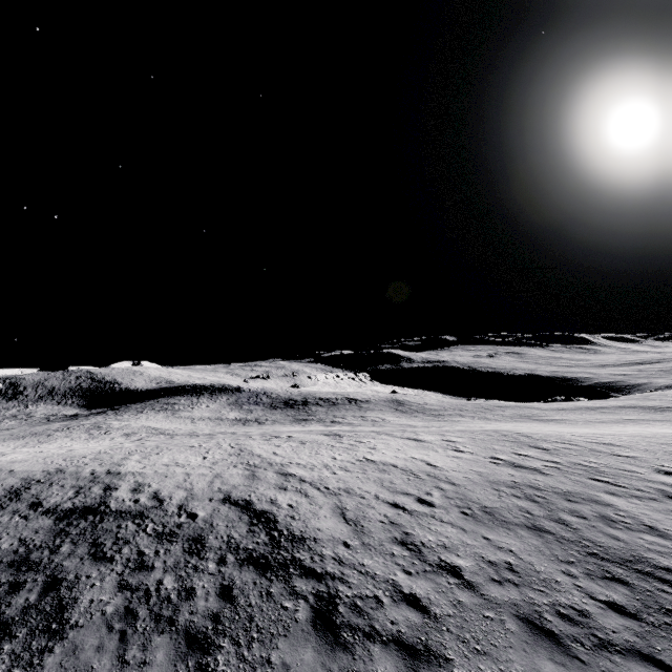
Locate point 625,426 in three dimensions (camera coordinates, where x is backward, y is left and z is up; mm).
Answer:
(-33219, -28599, -8979)

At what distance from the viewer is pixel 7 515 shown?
10.9m

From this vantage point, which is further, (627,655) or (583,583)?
(583,583)

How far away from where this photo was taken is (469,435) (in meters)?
22.7

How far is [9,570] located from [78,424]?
48672 millimetres

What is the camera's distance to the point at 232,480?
13.5 m

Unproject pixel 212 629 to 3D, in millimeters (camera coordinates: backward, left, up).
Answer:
(-6578, 2415, -5746)

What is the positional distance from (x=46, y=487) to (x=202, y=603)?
33.3 ft

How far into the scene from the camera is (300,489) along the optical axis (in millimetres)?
12555

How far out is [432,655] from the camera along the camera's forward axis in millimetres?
5965

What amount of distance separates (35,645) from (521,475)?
1530 cm

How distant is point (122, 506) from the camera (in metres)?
11.4

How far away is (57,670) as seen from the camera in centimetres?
585

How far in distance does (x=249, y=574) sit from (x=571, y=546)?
27.6ft

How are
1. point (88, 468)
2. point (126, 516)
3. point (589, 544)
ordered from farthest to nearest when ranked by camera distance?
1. point (88, 468)
2. point (126, 516)
3. point (589, 544)

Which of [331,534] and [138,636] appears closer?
[138,636]

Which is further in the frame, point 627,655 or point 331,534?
point 331,534

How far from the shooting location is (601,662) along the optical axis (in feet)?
18.8

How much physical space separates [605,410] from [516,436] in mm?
40486

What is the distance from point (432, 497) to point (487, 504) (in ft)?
5.91

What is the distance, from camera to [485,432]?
84.0ft

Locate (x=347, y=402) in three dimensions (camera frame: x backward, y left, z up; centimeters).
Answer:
(-6650, -218, -1320)

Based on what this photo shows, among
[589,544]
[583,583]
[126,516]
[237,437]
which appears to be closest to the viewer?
[583,583]
